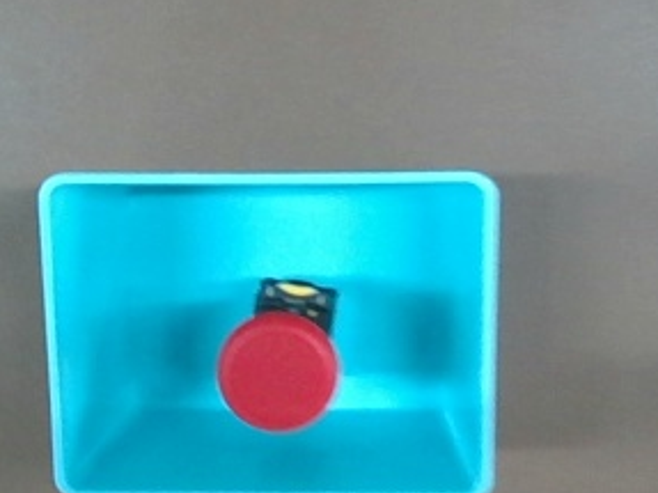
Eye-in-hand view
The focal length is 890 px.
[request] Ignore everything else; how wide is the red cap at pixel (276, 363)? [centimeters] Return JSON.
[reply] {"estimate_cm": 3.7}
